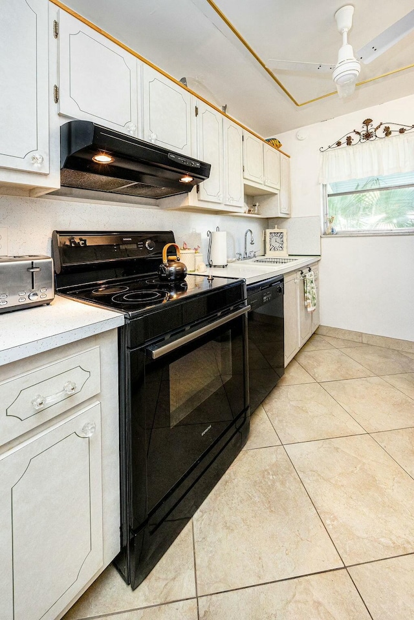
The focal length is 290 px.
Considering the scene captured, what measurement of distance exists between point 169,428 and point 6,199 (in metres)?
1.24

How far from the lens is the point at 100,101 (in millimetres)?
1306

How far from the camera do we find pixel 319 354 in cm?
300

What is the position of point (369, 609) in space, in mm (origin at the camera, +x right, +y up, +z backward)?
(524, -965, -928)

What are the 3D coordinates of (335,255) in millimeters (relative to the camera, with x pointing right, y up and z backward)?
(1509, 642, -3387)

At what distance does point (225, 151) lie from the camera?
87.0 inches

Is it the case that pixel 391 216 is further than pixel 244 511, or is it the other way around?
pixel 391 216

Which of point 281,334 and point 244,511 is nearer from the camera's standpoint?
point 244,511

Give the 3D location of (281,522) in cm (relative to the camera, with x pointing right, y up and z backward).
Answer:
(32, -91, -124)

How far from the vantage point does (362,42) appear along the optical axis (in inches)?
77.0

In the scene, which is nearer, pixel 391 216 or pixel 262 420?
pixel 262 420

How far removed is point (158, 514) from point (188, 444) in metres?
0.26

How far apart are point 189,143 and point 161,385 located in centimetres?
155

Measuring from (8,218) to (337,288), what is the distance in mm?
3250

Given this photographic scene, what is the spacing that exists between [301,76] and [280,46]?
1.48ft

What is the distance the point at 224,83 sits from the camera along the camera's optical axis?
2318 mm

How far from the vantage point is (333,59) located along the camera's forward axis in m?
2.12

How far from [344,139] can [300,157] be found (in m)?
0.49

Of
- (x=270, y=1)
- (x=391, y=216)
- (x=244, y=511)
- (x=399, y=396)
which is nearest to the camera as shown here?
(x=244, y=511)

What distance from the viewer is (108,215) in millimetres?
1741

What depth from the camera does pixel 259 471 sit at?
4.97ft

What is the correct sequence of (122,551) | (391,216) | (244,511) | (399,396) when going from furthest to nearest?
(391,216) → (399,396) → (244,511) → (122,551)

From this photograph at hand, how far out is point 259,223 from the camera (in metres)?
3.59
